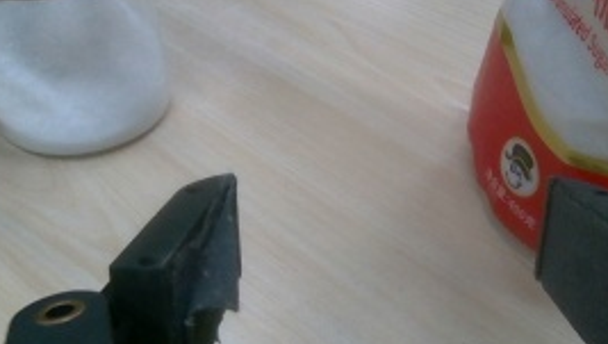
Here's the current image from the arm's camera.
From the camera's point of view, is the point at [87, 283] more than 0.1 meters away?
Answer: yep
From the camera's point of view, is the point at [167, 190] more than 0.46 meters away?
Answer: nope
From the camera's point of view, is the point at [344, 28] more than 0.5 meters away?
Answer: nope
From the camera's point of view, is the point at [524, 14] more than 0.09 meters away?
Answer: yep
